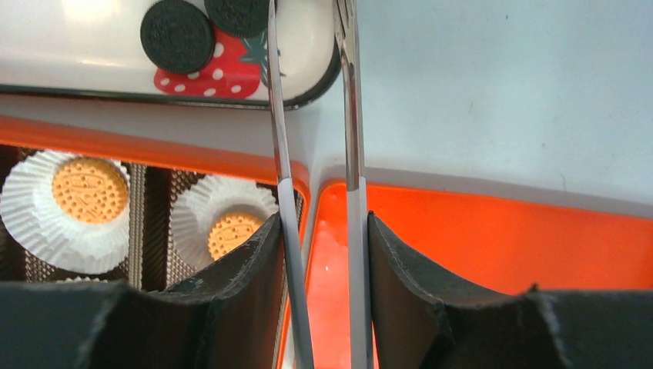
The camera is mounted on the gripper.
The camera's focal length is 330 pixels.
Q: Suppose the white paper cup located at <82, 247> and the golden round cookie located at <236, 226> swapped spots. In the image, which side of the white paper cup would the golden round cookie located at <236, 226> then be on: right or left?
A: Left
Q: If a zoomed-in crop is centered on the white paper cup and I want it on the golden round cookie located at <236, 226> instead, which way do I slide the crop, left or right?
A: Right
